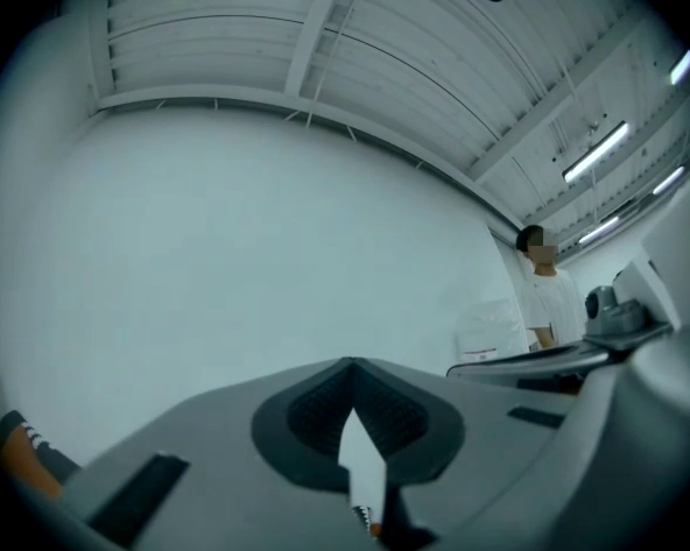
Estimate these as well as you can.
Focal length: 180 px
Tell me the distance from the viewpoint to pixel (498, 275). I need it in cm.
It's roughly 121.8 centimeters from the lens.
Along the viewing direction, how far away is pixel (495, 228) in cm?
The camera is 185.3 centimeters from pixel (495, 228).
What depth does the camera see pixel (512, 287) at in cm?
Roughly 126.8 centimeters.
What's the length of the vector from pixel (273, 178) to pixel (512, 287) in cm?
~208.1 centimeters
Roughly how far is pixel (391, 196) from pixel (354, 305) in the actual scene in cm?
roughly 77.5 centimeters
Tell me how far it is between pixel (495, 228) and pixel (498, 275). I need it in cm.
Roughly 113.3 centimeters in a straight line.
How far off is pixel (273, 178) from whoever took this picture in cm?
It's 75.0 centimeters away.
Which one is more distant from the lens: pixel (391, 196) or pixel (354, 305)?
Pixel (391, 196), by depth.
